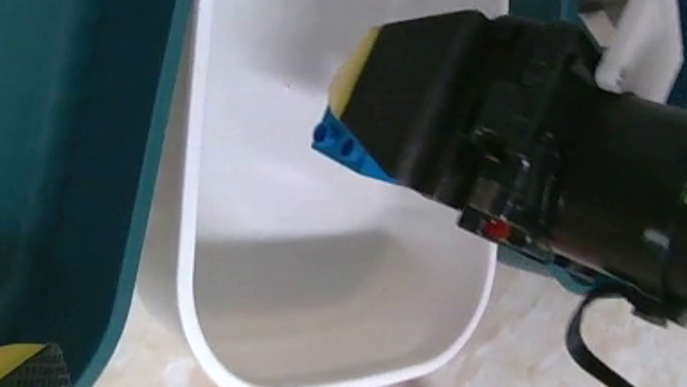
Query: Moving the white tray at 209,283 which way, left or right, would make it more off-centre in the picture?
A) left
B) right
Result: A) left
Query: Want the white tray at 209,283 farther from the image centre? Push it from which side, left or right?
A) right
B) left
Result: A) right
